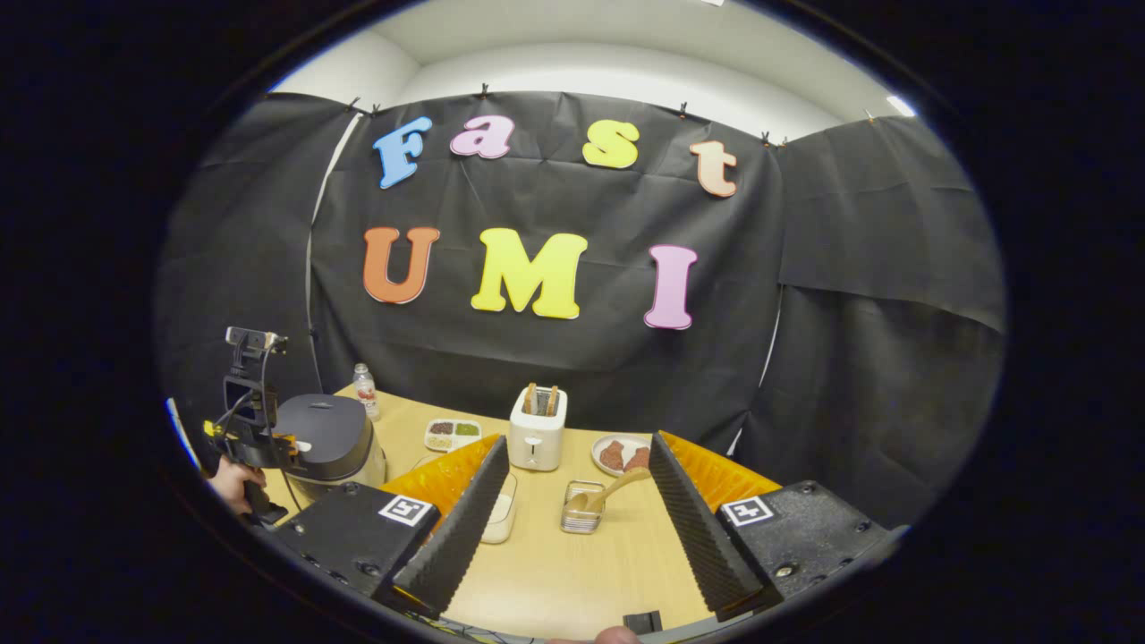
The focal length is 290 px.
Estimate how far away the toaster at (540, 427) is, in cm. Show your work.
Real span ≈ 11.5 cm
Endpoints: (509, 423), (562, 430)
Span in pixels = √((562 - 509)² + (430 - 423)²) = 53 px
Depth = focal length · real span / span in pixels = 290 · 11.5 / 53 = 62.9 cm
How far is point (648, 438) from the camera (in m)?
0.772
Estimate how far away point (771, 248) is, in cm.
88.7
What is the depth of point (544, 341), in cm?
92.4
